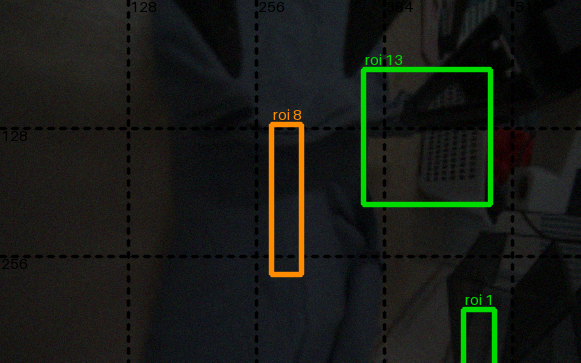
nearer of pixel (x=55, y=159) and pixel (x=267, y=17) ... Pixel (x=55, y=159)
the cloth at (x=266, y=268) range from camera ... 0.15 m
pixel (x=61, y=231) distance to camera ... 0.09 m
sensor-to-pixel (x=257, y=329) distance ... 0.14 m
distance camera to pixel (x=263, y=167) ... 0.15 m
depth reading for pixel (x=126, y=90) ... 0.11 m
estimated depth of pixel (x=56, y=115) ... 0.09 m
